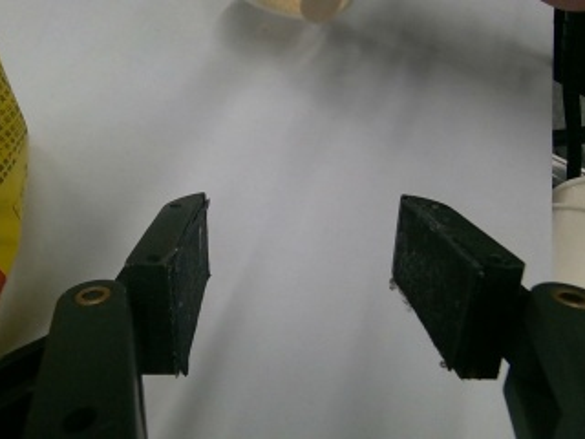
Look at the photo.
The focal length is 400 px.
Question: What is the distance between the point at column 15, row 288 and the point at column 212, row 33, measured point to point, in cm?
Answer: 17.5

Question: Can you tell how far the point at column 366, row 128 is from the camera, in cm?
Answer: 23.5

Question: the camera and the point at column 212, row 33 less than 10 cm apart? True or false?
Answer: false

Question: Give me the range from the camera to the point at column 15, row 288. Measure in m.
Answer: 0.143

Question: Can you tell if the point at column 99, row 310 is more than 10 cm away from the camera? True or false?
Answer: false

